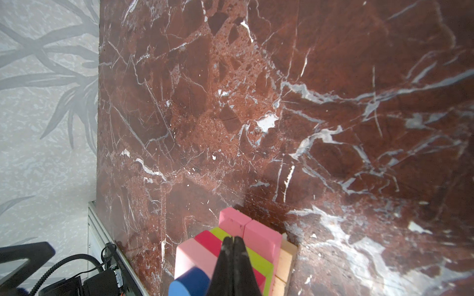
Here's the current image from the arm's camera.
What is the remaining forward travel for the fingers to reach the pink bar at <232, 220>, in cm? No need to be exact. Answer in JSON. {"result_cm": 5}
